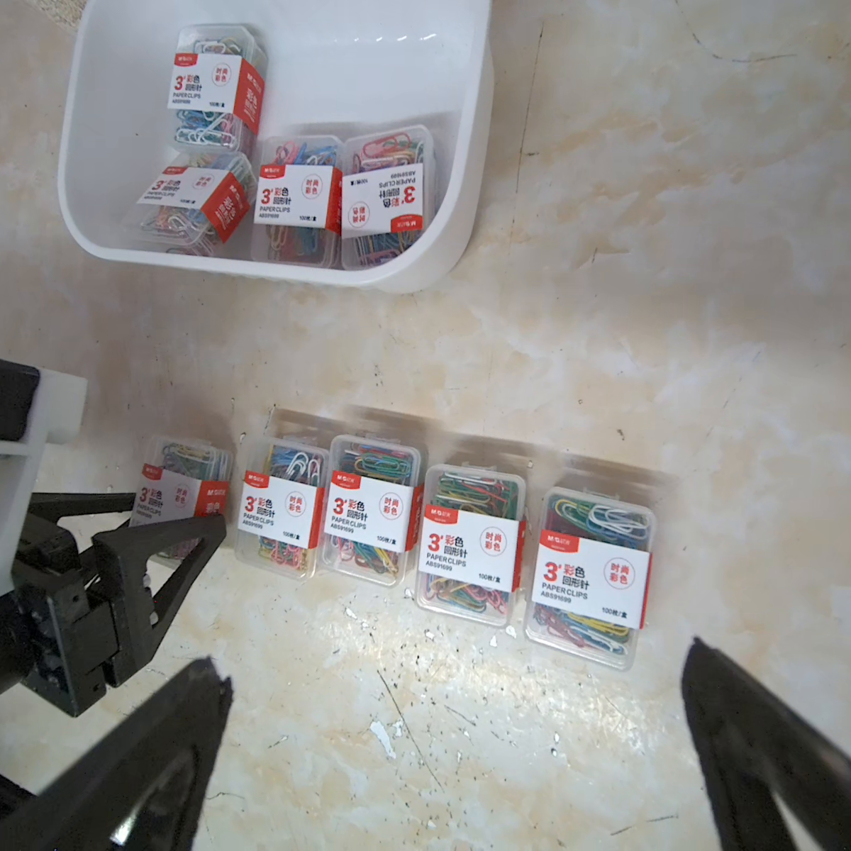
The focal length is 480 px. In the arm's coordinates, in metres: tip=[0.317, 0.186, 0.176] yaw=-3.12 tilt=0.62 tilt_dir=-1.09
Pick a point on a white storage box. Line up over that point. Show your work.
White storage box: pixel (363, 72)
Spot straight below the gripper: (546, 555)
Error right in the picture ≈ -0.110 m
Error up in the picture ≈ 0.261 m
Picture right, in the arm's axes = (cos(yaw), sin(yaw)) = (cos(-3.12), sin(-3.12)) = (-1.000, -0.022)
Picture up, in the arm's axes = (-sin(yaw), cos(yaw)) = (0.022, -1.000)
Move = error right · picture right + error up · picture up = -0.110 · (-1.000, -0.022) + 0.261 · (0.022, -1.000) = (0.116, -0.259) m
Goal = tip + move = (0.317, 0.186) + (0.116, -0.259) = (0.433, -0.073) m
Length of the move = √(0.116² + (-0.259)²) = 0.284 m
Lined up to begin with (within 0.02 m)? 0.284 ≥ 0.02, so no
